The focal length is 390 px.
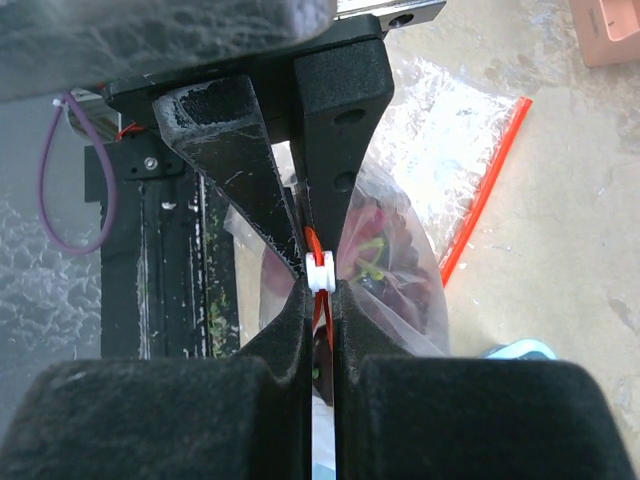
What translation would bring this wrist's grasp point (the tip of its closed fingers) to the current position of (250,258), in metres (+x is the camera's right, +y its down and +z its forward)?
(-0.078, -0.002, 0.260)

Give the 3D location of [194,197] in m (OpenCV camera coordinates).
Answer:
(-0.143, -0.052, 0.424)

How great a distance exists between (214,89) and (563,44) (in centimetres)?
46.7

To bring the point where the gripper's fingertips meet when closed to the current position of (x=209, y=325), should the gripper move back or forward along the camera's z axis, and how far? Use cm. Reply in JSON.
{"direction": "forward", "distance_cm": 25.9}

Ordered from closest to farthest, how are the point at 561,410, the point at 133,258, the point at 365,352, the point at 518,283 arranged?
the point at 561,410
the point at 365,352
the point at 518,283
the point at 133,258

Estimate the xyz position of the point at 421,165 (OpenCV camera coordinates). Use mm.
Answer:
(98, -82, 404)

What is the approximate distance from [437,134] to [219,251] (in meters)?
0.260

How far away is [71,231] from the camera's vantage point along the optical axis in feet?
1.399

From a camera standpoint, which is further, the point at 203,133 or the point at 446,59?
the point at 446,59

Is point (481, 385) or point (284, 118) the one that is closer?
point (481, 385)

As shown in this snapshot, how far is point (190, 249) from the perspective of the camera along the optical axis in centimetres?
41.6

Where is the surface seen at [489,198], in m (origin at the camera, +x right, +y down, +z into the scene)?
(0.165, -0.047, 0.395)

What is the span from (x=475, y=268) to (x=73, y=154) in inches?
17.92

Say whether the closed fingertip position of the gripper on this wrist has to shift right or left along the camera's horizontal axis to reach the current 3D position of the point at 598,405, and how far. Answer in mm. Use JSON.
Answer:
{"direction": "right", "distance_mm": 24}

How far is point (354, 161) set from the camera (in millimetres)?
118

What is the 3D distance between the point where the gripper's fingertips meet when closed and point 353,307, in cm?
3.9

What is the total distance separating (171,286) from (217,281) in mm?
48

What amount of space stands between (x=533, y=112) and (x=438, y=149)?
0.107 meters

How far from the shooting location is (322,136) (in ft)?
0.324

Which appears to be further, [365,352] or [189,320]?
[189,320]

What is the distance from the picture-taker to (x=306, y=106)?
0.086m

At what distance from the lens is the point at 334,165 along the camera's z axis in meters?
0.116

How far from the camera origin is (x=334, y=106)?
8.7 centimetres

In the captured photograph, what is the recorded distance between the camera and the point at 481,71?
417 millimetres

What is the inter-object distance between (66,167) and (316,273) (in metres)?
0.431

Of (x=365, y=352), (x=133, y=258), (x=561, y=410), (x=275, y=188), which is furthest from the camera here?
(x=133, y=258)

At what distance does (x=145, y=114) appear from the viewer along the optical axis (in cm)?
9.2
